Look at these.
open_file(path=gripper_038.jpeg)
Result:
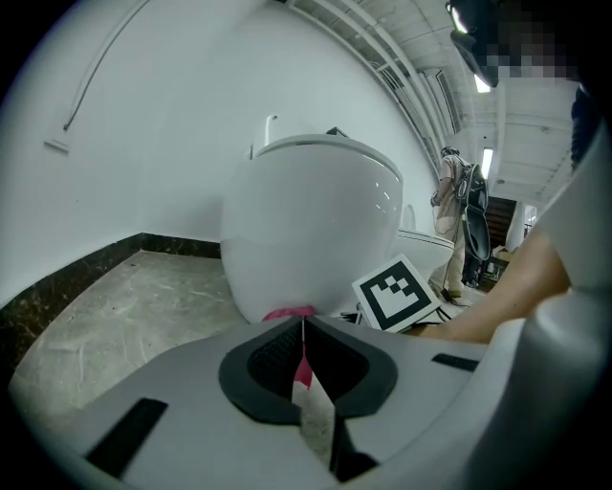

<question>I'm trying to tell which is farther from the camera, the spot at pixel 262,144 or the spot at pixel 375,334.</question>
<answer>the spot at pixel 262,144</answer>
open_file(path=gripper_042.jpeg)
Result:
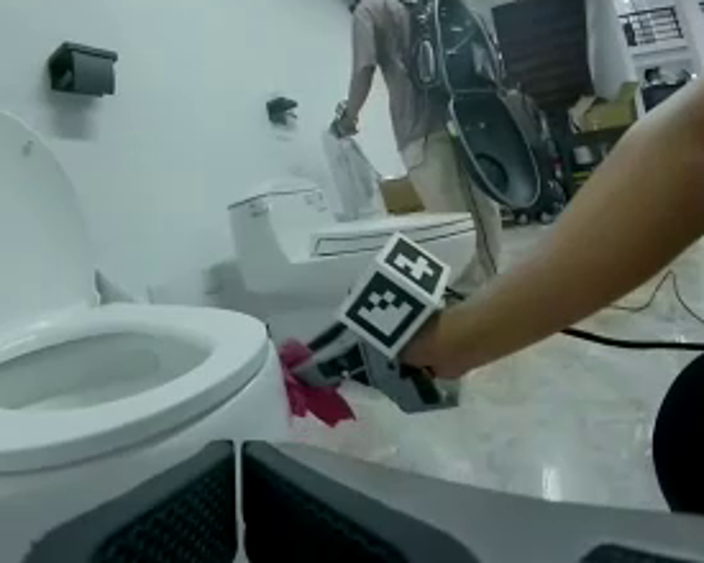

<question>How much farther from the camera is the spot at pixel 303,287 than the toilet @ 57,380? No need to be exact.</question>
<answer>751 millimetres</answer>
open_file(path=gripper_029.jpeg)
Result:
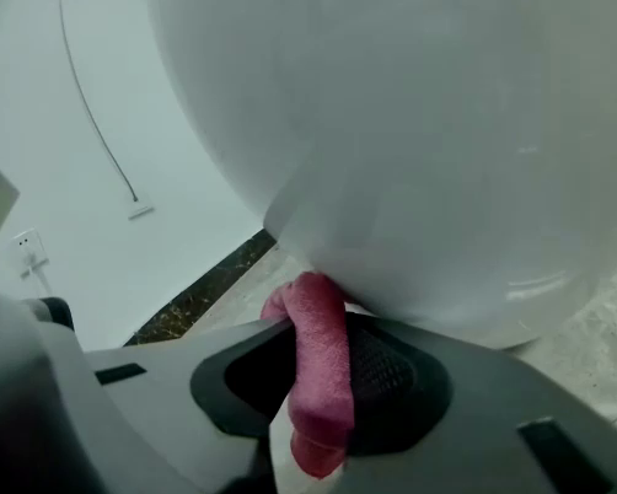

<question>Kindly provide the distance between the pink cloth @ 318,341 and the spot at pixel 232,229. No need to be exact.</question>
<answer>753 millimetres</answer>
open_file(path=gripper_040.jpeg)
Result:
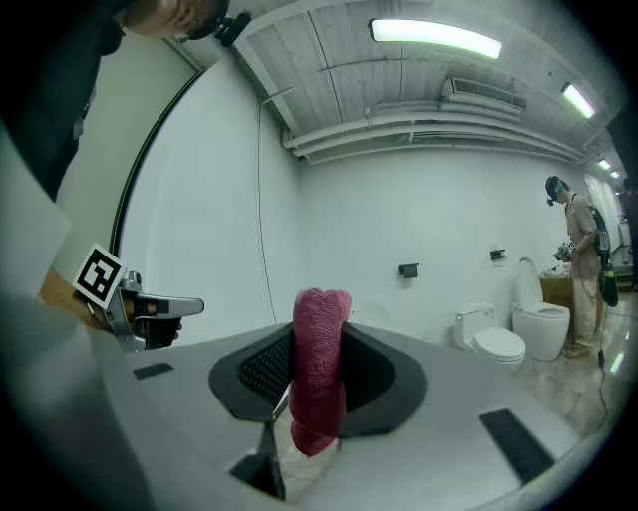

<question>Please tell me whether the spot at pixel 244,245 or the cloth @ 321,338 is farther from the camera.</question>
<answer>the spot at pixel 244,245</answer>
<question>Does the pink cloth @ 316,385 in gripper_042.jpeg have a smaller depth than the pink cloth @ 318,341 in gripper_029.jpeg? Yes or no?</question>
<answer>no</answer>
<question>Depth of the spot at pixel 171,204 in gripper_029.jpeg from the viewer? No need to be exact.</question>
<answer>554 millimetres</answer>
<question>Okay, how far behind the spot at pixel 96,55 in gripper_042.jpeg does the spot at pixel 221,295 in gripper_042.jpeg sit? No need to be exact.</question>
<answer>547 millimetres</answer>
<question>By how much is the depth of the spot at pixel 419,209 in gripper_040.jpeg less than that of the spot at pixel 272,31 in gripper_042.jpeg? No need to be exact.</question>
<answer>422 millimetres</answer>
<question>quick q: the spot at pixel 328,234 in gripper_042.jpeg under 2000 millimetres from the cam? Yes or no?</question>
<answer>yes</answer>
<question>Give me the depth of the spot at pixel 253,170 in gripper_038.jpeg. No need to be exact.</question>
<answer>265 millimetres</answer>
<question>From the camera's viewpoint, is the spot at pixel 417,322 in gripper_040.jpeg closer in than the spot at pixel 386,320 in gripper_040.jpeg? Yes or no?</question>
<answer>no</answer>
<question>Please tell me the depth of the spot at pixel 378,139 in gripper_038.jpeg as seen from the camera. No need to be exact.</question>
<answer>1309 millimetres</answer>
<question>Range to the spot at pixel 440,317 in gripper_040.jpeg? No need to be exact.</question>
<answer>1218 millimetres</answer>
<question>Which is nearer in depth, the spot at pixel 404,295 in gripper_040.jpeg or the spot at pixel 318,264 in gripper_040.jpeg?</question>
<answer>the spot at pixel 404,295 in gripper_040.jpeg</answer>
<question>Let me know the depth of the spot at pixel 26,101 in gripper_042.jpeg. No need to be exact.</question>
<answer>678 millimetres</answer>
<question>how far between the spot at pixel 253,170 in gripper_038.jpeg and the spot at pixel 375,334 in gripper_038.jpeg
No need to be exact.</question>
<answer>314 millimetres</answer>
